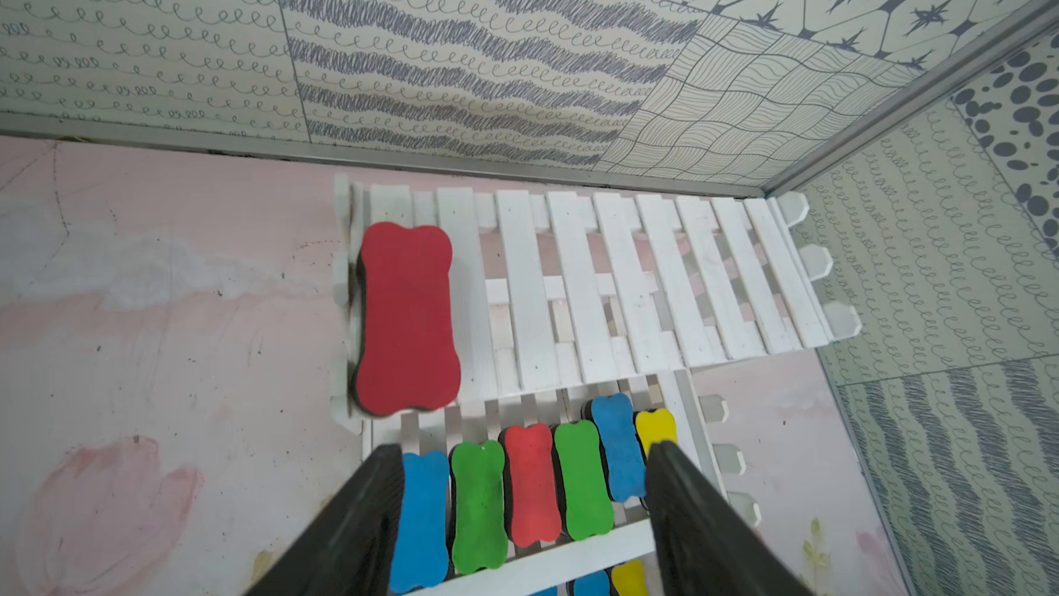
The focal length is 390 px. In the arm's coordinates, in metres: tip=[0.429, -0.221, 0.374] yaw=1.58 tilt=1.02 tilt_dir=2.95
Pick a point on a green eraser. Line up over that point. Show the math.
Green eraser: pixel (479, 549)
Going straight down, the gripper lands at: (433, 475)
Error right in the image ≈ 0.035 m
Error up in the image ≈ -0.039 m
Image right, in the arm's axes = (cos(yaw), sin(yaw)) = (cos(1.58), sin(1.58)) = (-0.009, 1.000)
Image up, in the arm's axes = (-sin(yaw), cos(yaw)) = (-1.000, -0.009)
Move = error right × image right + error up × image up = 0.035 × (-0.009, 1.000) + (-0.039) × (-1.000, -0.009) = (0.039, 0.035) m
New position = tip + move = (0.429, -0.221) + (0.039, 0.035) = (0.468, -0.186) m
Length of the move = √(0.039² + 0.035²) = 0.052 m
Already lined up (within 0.02 m)? 0.052 ≥ 0.02, so no
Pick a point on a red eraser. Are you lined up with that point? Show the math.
Red eraser: pixel (410, 372)
Going straight down, the gripper lands at: (433, 475)
Error right in the image ≈ -0.028 m
Error up in the image ≈ 0.030 m
Image right, in the arm's axes = (cos(yaw), sin(yaw)) = (cos(1.58), sin(1.58)) = (-0.009, 1.000)
Image up, in the arm's axes = (-sin(yaw), cos(yaw)) = (-1.000, -0.009)
Move = error right × image right + error up × image up = -0.028 × (-0.009, 1.000) + 0.030 × (-1.000, -0.009) = (-0.030, -0.028) m
New position = tip + move = (0.429, -0.221) + (-0.030, -0.028) = (0.399, -0.249) m
Length of the move = √((-0.030)² + (-0.028)²) = 0.041 m
Lined up (within 0.02 m)? 0.041 ≥ 0.02, so no
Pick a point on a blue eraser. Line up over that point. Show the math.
Blue eraser: pixel (611, 410)
Going straight down, the gripper lands at: (433, 475)
Error right in the image ≈ 0.138 m
Error up in the image ≈ 0.044 m
Image right, in the arm's axes = (cos(yaw), sin(yaw)) = (cos(1.58), sin(1.58)) = (-0.009, 1.000)
Image up, in the arm's axes = (-sin(yaw), cos(yaw)) = (-1.000, -0.009)
Move = error right × image right + error up × image up = 0.138 × (-0.009, 1.000) + 0.044 × (-1.000, -0.009) = (-0.045, 0.138) m
New position = tip + move = (0.429, -0.221) + (-0.045, 0.138) = (0.384, -0.083) m
Length of the move = √((-0.045)² + 0.138²) = 0.145 m
Already lined up (within 0.02 m)? 0.145 ≥ 0.02, so no
